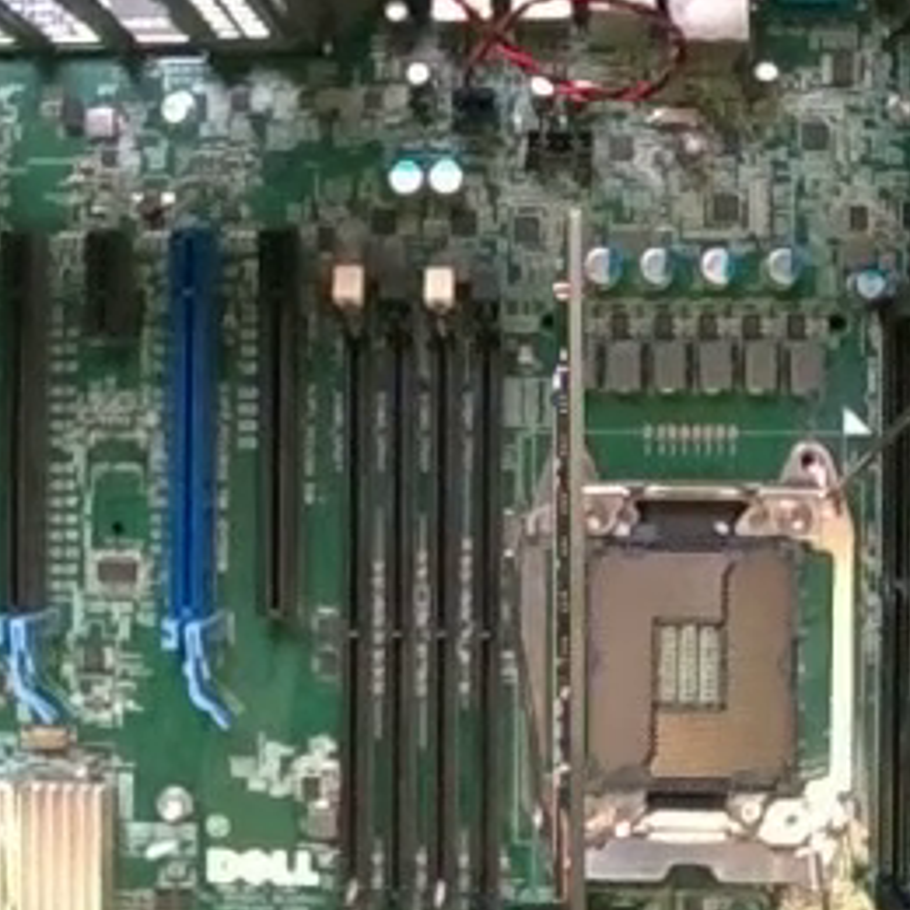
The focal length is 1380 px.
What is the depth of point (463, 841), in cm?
32.3
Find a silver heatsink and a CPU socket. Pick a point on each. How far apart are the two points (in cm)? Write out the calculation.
Silver heatsink: at (19, 855), depth: about 32.1 cm
CPU socket: at (698, 649), depth: about 32.2 cm
Gap in the image plane: about 16.6 cm
Depth gap = 32.2 - 32.1 = 0.1 cm
Total distance = sqrt(gap in the image plane^2 + depth gap^2) = sqrt(16.6^2 + 0.1^2) = 16.6 cm
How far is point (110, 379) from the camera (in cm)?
33.0
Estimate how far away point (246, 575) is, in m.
0.33
